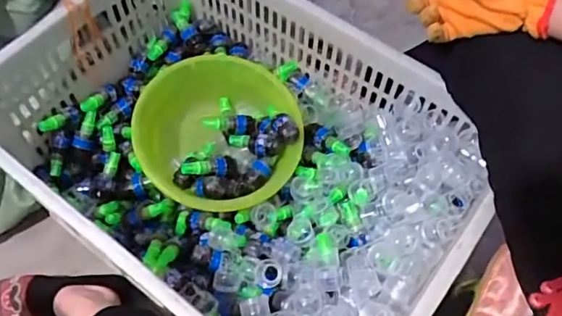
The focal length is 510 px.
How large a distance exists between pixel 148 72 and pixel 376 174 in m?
0.425

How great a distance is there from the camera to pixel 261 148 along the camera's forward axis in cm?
71.8

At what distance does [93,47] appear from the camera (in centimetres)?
78.6

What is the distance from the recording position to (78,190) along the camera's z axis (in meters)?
0.767

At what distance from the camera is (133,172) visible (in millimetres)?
805

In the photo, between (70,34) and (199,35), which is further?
(199,35)

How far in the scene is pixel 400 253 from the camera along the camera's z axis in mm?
584

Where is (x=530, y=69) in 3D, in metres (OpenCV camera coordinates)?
(0.268, -0.095, 0.548)

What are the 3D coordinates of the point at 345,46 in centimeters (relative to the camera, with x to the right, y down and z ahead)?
(8.8, -15.3, 69.9)

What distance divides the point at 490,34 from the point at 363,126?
0.757 feet

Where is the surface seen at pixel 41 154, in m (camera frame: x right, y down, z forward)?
(-0.380, -0.006, 0.809)

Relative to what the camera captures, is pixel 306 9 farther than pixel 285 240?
Yes

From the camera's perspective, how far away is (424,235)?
1.924 ft

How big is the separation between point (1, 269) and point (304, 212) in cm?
55.6

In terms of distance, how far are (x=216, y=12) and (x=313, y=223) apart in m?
0.415

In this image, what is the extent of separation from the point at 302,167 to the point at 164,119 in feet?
0.795

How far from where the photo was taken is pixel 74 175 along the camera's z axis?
806mm

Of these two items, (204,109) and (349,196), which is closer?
(349,196)

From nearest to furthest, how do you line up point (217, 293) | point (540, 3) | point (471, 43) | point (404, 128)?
1. point (540, 3)
2. point (471, 43)
3. point (217, 293)
4. point (404, 128)

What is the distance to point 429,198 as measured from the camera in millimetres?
606

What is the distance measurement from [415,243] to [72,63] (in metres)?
0.567

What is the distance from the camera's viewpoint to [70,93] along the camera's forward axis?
806 mm

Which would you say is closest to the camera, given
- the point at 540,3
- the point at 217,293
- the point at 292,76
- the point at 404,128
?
the point at 540,3
